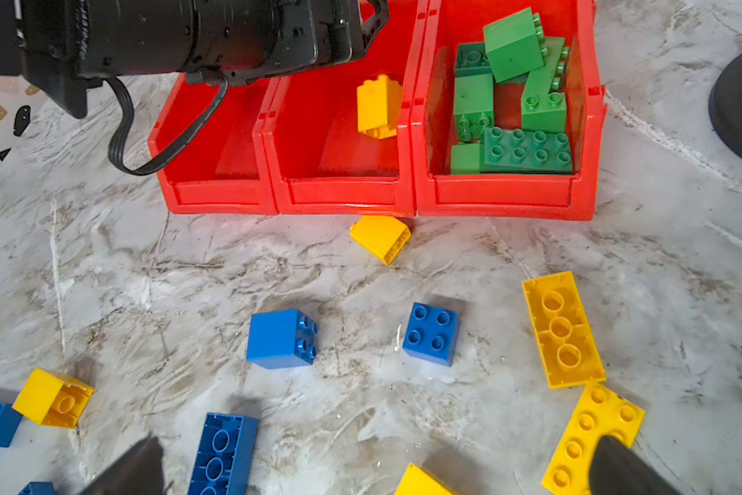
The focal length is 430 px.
A sideways reach starts at the blue cube near <280, 331> and ends at the yellow cube near <52, 401>. Which image direction is that, right or left?
1. left 2. right
Answer: 1
To slide the yellow cube near <52, 401> until it touches the blue cube near <280, 331>, which way, right or left, must the yellow cube near <52, 401> be pushed as seen in the image?
1. left 2. right
Answer: 2
